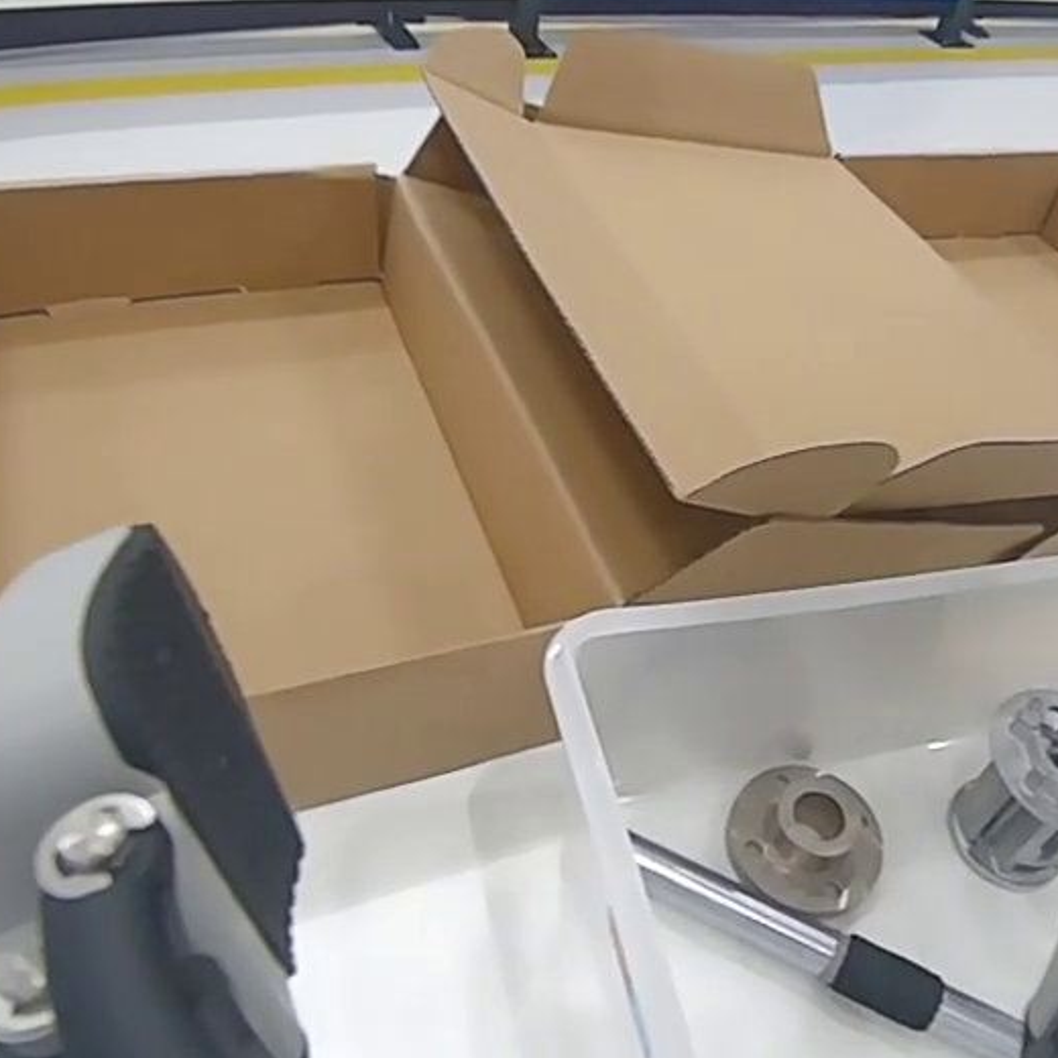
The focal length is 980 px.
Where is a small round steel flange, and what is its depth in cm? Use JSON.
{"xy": [798, 833], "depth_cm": 34.1}
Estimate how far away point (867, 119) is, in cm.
236.3
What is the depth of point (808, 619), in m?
0.321
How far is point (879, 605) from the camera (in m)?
0.330
